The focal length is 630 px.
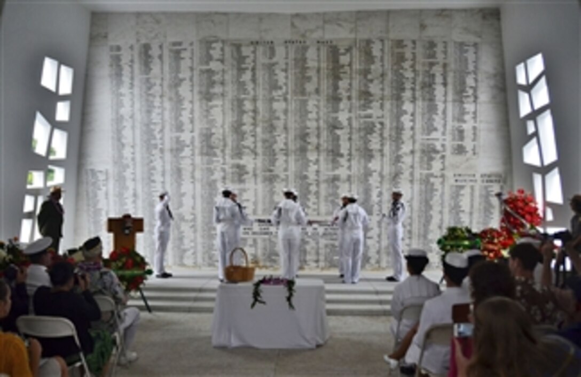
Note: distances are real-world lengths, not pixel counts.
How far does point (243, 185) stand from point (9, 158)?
477cm

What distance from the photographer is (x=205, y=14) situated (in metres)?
13.6

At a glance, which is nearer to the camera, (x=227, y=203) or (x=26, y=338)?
(x=26, y=338)

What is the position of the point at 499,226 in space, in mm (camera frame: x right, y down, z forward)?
(4176, 757, 12664)

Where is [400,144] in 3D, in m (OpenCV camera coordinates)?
(2.33, -0.94, 13.41)

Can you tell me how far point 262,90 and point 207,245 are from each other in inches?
138

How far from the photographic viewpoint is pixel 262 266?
44.4ft

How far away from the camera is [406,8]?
13336mm

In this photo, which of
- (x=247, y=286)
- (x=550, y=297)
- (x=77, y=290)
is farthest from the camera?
(x=247, y=286)

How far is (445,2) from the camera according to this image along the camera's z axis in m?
13.0

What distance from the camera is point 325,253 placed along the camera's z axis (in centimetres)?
1345

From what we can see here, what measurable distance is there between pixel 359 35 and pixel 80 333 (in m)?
10.1

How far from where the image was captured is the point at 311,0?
42.0ft

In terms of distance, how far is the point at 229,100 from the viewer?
535 inches

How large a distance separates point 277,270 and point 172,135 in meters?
3.66

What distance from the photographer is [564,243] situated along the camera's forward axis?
6.07 m

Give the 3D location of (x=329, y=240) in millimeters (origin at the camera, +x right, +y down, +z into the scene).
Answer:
(831, 1096, 13422)

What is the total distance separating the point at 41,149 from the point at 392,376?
8.49m

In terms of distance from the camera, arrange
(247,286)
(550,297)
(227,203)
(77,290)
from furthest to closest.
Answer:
(227,203) > (247,286) > (77,290) > (550,297)

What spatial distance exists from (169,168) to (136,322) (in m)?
7.33

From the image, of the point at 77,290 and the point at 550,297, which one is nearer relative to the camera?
the point at 550,297

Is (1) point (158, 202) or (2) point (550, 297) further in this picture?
(1) point (158, 202)

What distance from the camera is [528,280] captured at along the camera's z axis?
14.8 feet
